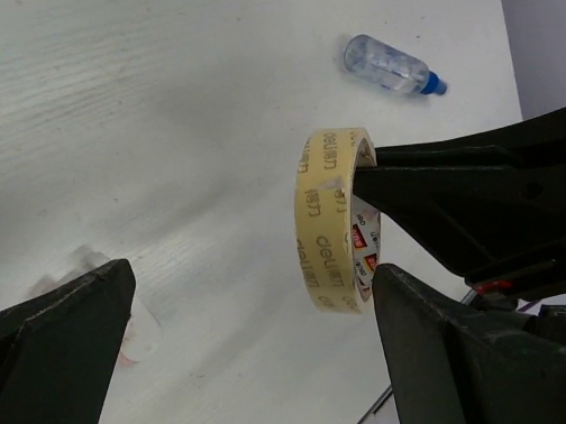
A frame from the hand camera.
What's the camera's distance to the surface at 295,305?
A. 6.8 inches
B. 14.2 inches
B. 14.2 inches
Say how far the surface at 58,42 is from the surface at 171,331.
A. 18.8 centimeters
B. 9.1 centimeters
A. 18.8 centimeters
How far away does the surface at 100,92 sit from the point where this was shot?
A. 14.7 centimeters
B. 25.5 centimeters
B. 25.5 centimeters
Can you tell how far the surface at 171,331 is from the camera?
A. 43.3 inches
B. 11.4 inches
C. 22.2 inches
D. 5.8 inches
B. 11.4 inches
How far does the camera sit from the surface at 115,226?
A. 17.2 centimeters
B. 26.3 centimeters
B. 26.3 centimeters
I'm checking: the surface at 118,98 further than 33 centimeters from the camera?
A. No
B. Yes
A. No
